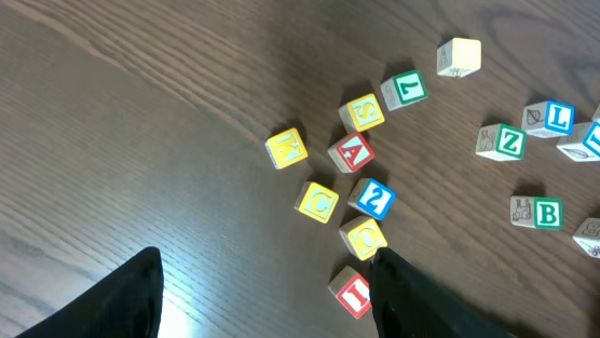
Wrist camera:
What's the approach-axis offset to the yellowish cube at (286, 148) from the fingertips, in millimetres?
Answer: Close to 223 mm.
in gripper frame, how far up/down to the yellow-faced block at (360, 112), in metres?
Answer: Shift 0.049 m down.
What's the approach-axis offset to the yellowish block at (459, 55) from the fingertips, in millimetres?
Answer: Close to 285 mm.
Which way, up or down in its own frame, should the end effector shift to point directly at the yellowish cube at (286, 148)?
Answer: Move the gripper down.
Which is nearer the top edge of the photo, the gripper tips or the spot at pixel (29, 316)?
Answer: The gripper tips are closer to the top edge than the spot at pixel (29, 316).
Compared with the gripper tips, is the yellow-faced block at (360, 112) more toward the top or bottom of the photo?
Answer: The yellow-faced block at (360, 112) is closer to the top edge than the gripper tips.
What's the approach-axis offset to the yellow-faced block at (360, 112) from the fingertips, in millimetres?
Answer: Close to 246 mm.
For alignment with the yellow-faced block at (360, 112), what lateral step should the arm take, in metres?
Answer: 0.094 m to the right.
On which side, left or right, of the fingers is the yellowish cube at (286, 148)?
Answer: From what I can see, right.
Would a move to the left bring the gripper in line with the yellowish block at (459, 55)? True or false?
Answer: false
